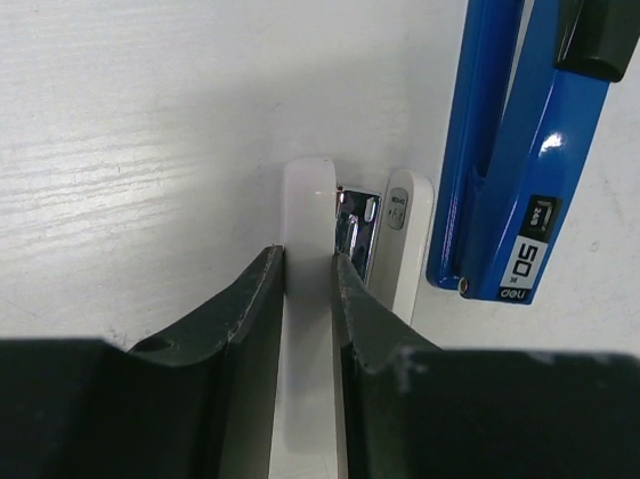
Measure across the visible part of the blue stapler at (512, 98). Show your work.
Actual size ≈ 5.5 cm
Edges: (455, 82), (597, 123)
Apparent size = sqrt((597 - 455)^2 + (123 - 82)^2) = 148 px
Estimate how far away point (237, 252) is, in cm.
16.8
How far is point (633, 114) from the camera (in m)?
0.20
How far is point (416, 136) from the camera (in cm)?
17.9
